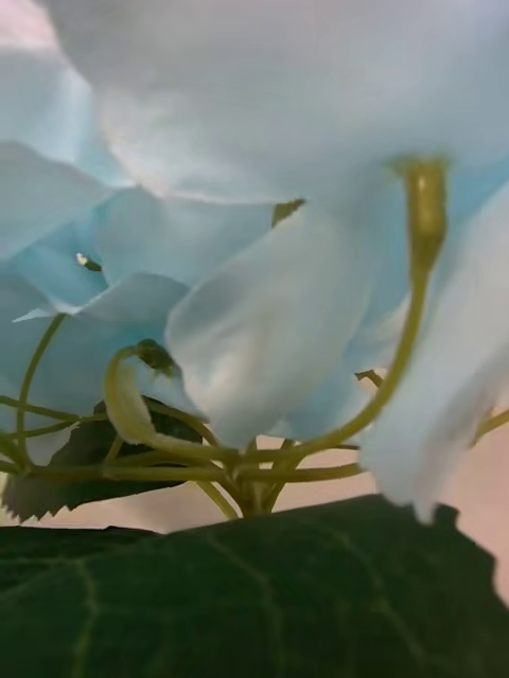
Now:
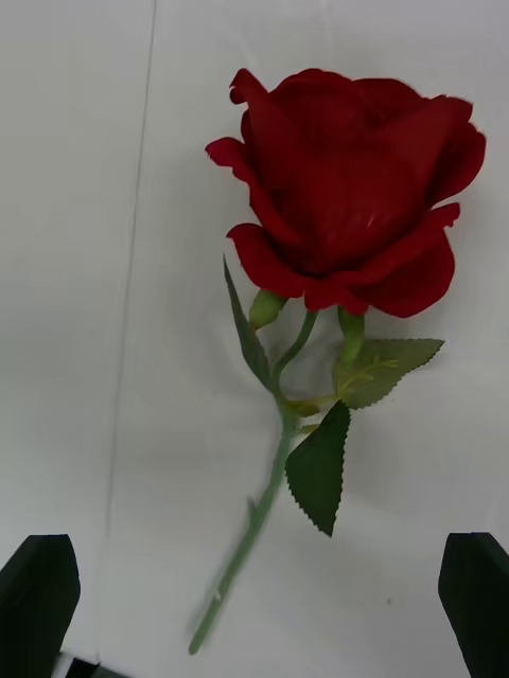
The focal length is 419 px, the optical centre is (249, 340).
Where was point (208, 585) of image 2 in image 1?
out of view
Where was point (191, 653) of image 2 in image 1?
out of view
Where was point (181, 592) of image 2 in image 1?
out of view
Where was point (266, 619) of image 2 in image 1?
out of view
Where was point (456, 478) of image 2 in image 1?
out of view
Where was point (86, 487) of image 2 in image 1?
out of view
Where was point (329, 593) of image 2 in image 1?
out of view
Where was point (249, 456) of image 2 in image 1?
out of view
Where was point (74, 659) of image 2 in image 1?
out of view
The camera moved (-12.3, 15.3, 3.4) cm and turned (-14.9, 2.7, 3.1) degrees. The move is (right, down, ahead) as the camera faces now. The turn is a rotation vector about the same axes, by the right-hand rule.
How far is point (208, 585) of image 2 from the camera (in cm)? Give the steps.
Same point in image 1: out of view, so can't triangulate
Depth ~ 24.2 cm
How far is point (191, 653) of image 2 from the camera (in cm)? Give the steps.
Same point in image 1: out of view, so can't triangulate
Depth ~ 25.9 cm
